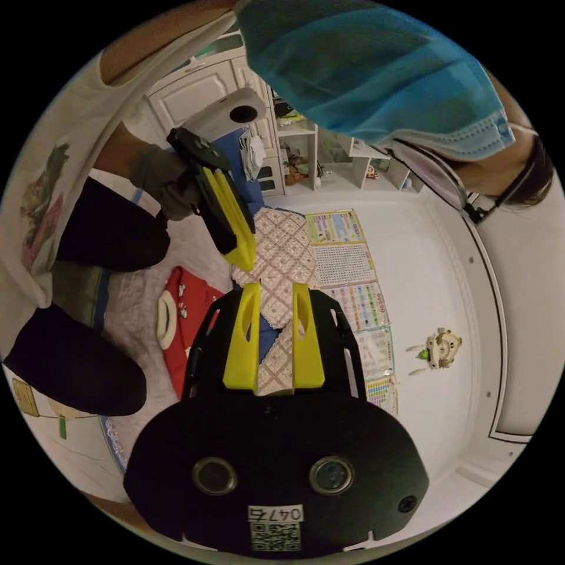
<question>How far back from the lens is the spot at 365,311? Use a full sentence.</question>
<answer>Looking through the camera, the spot at 365,311 is about 5.2 feet away.</answer>
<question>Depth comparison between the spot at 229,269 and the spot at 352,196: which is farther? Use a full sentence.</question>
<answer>As for the spot at 229,269 and the spot at 352,196, the farther away is the spot at 352,196.</answer>
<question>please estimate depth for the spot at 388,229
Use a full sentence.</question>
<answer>The range from the camera to the spot at 388,229 is 6.2 feet.</answer>
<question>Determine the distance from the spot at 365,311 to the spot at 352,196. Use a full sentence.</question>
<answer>The actual distance between the spot at 365,311 and the spot at 352,196 is close to 5.1 feet.</answer>
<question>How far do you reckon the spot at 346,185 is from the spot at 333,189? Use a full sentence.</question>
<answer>The real-world distance between the spot at 346,185 and the spot at 333,189 is approximately 0.8 feet.</answer>
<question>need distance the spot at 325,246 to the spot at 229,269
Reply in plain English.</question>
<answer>Straight-line distance, the spot at 325,246 to the spot at 229,269: 3.9 feet.</answer>
